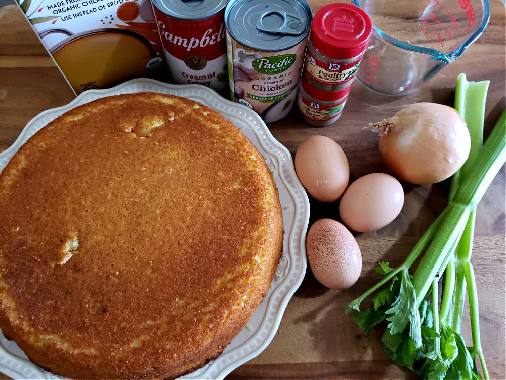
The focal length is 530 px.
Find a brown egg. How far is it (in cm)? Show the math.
Location: (333, 254)
Endpoints: (320, 219), (346, 288)
Apparent size = √((346 − 320)² + (288 − 219)²) = 74 px
Actual size ≈ 5.6 cm
Distance = focal length × actual size / apparent size = 530 × 5.6 / 74 = 40.1 cm
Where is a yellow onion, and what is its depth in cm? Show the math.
Location: (423, 142)
Endpoints: (380, 142), (470, 142)
Apparent size = 470 − 380 = 90 px
Actual size ≈ 7.3 cm
Distance = focal length × actual size / apparent size = 530 × 7.3 / 90 = 43.0 cm
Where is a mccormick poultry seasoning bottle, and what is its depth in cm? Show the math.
Location: (336, 46)
Endpoints: (322, 88), (350, 4)
Apparent size = √((350 − 322)² + (88 − 4)²) = 89 px
Actual size ≈ 6.7 cm
Distance = focal length × actual size / apparent size = 530 × 6.7 / 89 = 39.9 cm
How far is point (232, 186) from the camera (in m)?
0.407
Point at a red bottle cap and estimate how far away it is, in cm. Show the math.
Location: (323, 92)
Endpoints: (302, 87), (347, 96)
Apparent size = √((347 − 302)² + (96 − 87)²) = 46 px
Actual size ≈ 3.8 cm
Distance = focal length × actual size / apparent size = 530 × 3.8 / 46 = 43.8 cm
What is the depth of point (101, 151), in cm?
41.5
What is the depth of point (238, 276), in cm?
38.0
